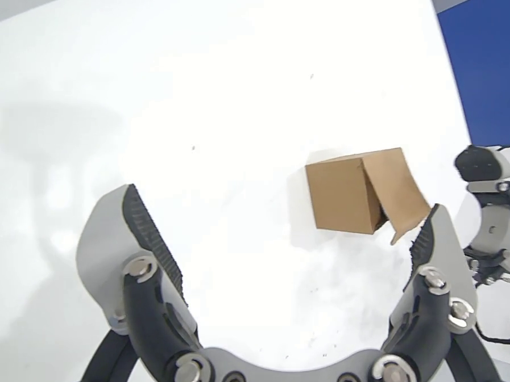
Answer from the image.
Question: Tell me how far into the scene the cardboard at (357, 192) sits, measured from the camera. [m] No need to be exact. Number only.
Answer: 0.28

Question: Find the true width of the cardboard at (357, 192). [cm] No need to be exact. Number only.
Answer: 8

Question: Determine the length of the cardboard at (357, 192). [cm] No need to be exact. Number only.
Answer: 12

